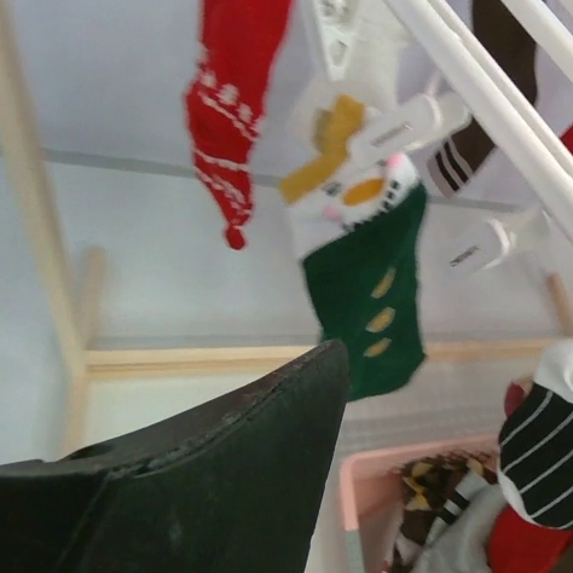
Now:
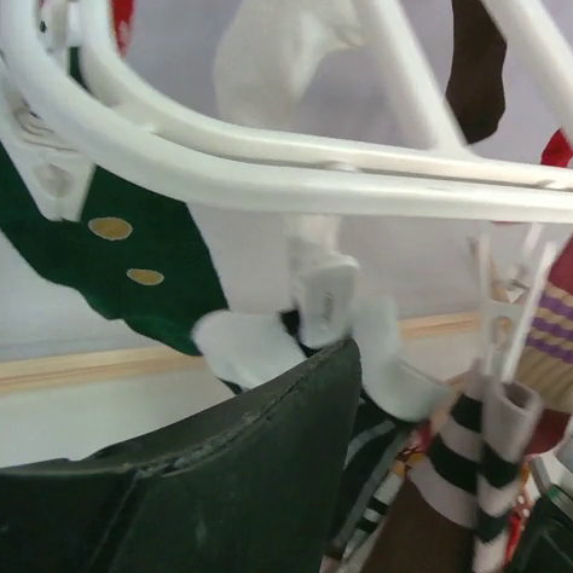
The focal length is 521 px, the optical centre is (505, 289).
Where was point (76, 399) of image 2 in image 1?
[209, 381]
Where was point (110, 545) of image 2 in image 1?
on the gripper
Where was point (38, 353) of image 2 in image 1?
[181, 339]
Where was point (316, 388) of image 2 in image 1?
on the gripper
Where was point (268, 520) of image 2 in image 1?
on the gripper
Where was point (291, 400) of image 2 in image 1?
on the gripper
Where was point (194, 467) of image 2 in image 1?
on the gripper
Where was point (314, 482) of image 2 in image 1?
on the gripper
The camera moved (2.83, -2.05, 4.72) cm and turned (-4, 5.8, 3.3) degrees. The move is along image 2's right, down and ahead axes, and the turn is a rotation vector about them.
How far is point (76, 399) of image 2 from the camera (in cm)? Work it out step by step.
Same point in image 1: (209, 381)
Lens distortion: small
Without the rotation = (209, 381) rotated by (4, -5.8, -3.3) degrees = (144, 368)
Parallax in x = 144 - 76 = 68 px
Pixels from centre = 144 - 505 = -361 px
Depth = (focal length · move right - pixels from centre · move ahead) / parallax = (521 · 2.83 - (-361) · 4.72) / 68 = (1474.43 - (-1703.92)) / 68 = 3178.35 / 68 = 46.7 cm
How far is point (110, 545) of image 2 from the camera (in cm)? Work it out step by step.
Same point in image 1: it moves with the camera, so can't triangulate
Depth by eye ≈ 5.7 cm
